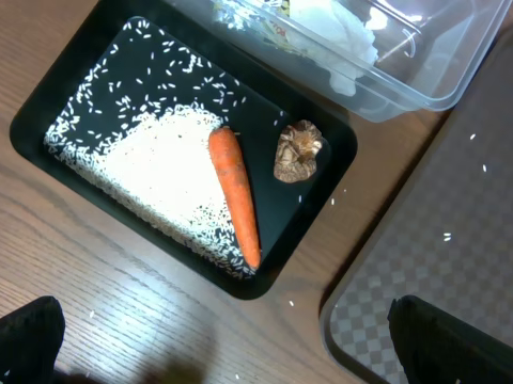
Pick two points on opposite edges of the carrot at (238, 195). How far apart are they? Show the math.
Physical size: about 13.2 cm
Opposite edges: (217, 129), (260, 261)
Size in the image = sqrt((260 - 217)^2 + (261 - 129)^2) = 139 px
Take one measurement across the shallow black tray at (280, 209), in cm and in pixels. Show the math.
Physical size: about 28.1 cm
Opposite edges: (59, 56), (311, 223)
Size in the image = sqrt((311 - 59)^2 + (223 - 56)^2) = 302 px
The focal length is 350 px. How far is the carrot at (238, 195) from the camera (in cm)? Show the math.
Depth = focal length * physical size / size in the image = 350 * 13.2 / 139 = 33.2 cm
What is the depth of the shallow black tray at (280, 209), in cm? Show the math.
Depth = focal length * physical size / size in the image = 350 * 28.1 / 302 = 32.6 cm
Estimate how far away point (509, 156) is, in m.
0.36
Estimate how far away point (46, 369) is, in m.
0.09
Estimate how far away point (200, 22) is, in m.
0.34
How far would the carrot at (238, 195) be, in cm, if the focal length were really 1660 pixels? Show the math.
Depth = focal length * physical size / size in the image = 1660 * 13.2 / 139 = 157.6 cm
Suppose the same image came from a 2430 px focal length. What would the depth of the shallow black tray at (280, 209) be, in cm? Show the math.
Depth = focal length * physical size / size in the image = 2430 * 28.1 / 302 = 226.1 cm
